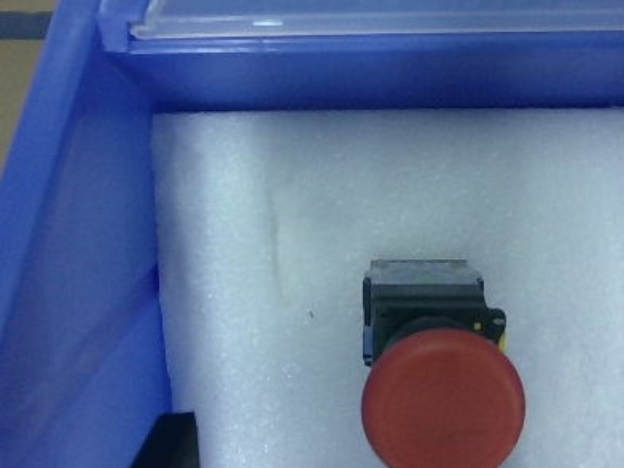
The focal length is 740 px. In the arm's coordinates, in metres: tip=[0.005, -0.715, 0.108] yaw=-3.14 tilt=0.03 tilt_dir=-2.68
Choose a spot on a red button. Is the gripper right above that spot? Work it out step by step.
Red button: pixel (443, 408)
Going straight down, the gripper lands at: (414, 409)
Gap right in the picture ≈ 0.006 m
Gap up in the picture ≈ 0.000 m
Picture right, in the arm's axes = (cos(yaw), sin(yaw)) = (cos(-3.14), sin(-3.14)) = (-1.000, -0.002)
Picture up, in the arm's axes = (-sin(yaw), cos(yaw)) = (0.002, -1.000)
Move = gap right × picture right + gap up × picture up = 0.006 × (-1.000, -0.002) + 0.000 × (0.002, -1.000) = (-0.006, 0.000) m
Target = tip + move = (0.005, -0.715) + (-0.006, 0.000) = (-0.001, -0.715) m
Distance to move = √((-0.006)² + 0.000²) = 0.006 m
Lined up (within 0.02 m)? 0.006 < 0.02, so yes
